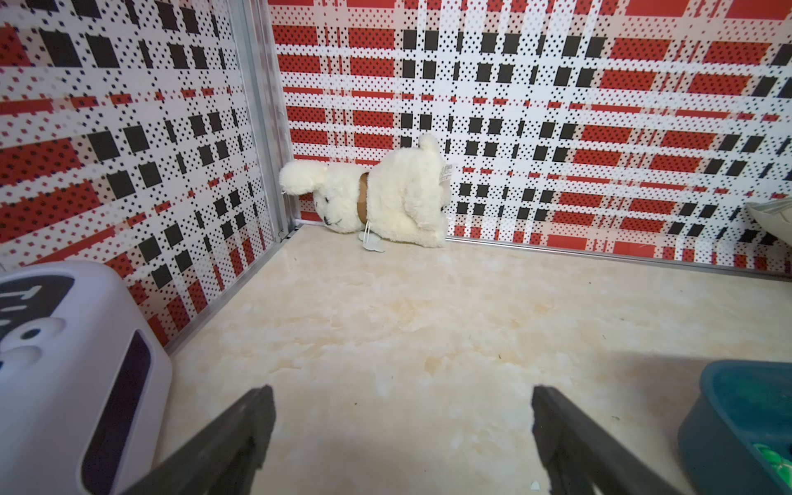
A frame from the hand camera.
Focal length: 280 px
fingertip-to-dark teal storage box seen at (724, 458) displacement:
0.198 meters right, then 0.098 meters down, then 0.033 meters forward
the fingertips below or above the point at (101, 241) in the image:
below
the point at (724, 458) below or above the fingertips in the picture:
below
